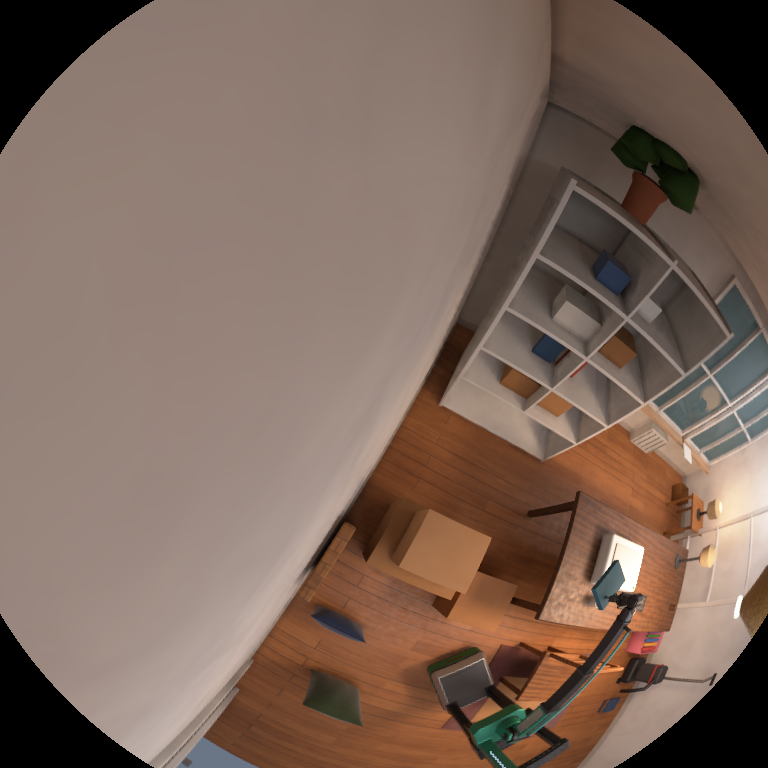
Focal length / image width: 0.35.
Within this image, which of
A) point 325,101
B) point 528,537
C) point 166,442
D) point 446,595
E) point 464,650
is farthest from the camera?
point 528,537

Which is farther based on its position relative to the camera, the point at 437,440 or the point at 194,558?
the point at 437,440

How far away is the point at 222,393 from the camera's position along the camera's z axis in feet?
0.350

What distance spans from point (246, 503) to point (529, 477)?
280.1cm

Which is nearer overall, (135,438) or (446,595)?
(135,438)

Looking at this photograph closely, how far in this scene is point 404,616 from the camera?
1.615 metres

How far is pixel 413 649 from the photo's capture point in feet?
4.756

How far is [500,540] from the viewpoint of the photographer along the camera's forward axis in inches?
78.99

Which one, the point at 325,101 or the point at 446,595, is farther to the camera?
the point at 446,595

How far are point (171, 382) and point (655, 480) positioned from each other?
5.024 metres

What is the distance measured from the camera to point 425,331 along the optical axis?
717 millimetres

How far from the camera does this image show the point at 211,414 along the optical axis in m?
0.105

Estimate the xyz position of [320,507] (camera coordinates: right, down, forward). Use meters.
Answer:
(-0.147, 0.285, 0.567)

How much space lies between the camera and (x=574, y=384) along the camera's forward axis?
1.741 meters

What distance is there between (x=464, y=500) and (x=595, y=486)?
5.861 ft

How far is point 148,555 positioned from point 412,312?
1.403 ft

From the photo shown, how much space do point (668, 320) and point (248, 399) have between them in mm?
2470

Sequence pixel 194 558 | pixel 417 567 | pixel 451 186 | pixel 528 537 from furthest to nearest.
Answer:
1. pixel 528 537
2. pixel 417 567
3. pixel 451 186
4. pixel 194 558

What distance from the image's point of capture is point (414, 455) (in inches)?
92.26

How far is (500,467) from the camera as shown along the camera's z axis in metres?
2.365

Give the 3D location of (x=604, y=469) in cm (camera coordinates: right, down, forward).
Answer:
(273.9, 106.2, 244.6)

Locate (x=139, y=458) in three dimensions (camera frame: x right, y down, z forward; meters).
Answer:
(-0.092, 0.028, 0.069)

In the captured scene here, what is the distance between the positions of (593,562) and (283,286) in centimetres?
238.8
